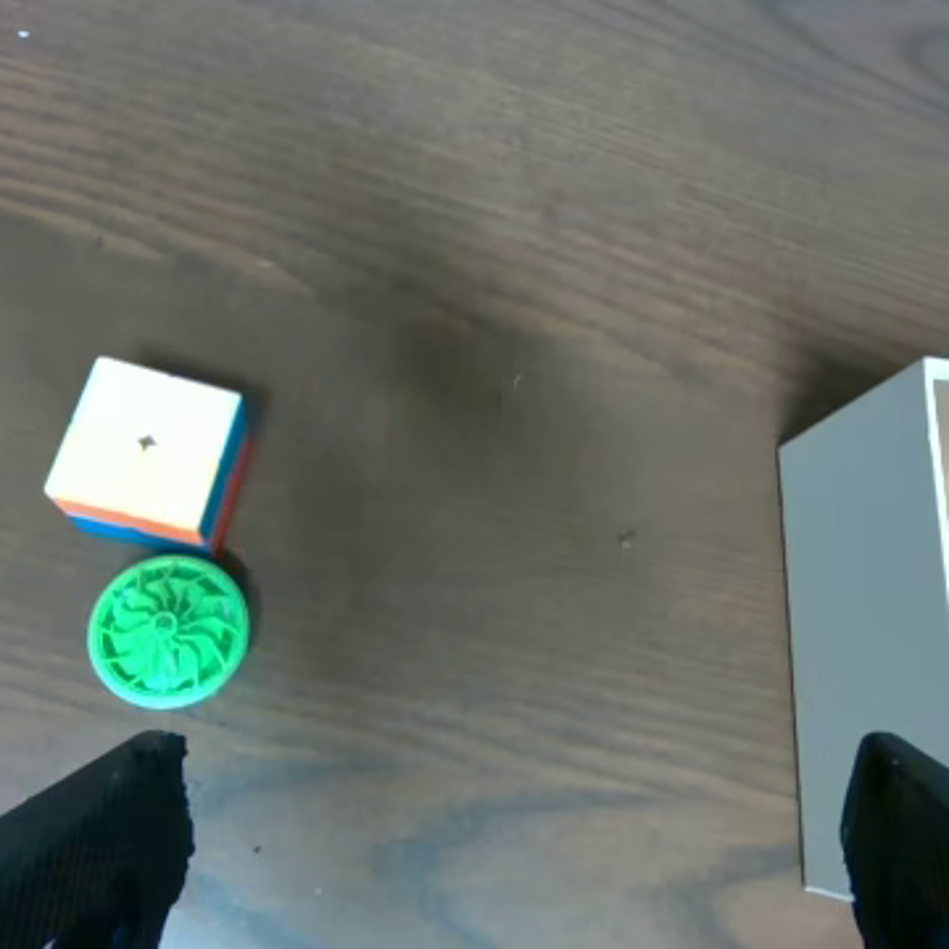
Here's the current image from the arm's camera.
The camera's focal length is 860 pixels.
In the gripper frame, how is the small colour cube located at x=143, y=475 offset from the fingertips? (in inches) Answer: left by 4.6 inches, down by 2.0 inches, forward by 7.0 inches
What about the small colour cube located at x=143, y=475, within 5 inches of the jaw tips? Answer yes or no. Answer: no
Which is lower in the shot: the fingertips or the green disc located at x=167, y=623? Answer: the fingertips
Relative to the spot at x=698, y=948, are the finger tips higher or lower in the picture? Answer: higher
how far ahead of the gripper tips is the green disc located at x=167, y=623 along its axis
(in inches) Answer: 6.5 inches
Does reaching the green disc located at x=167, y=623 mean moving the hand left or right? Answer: left
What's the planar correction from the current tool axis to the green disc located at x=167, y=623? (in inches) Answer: left by 4.5 inches, down by 3.9 inches
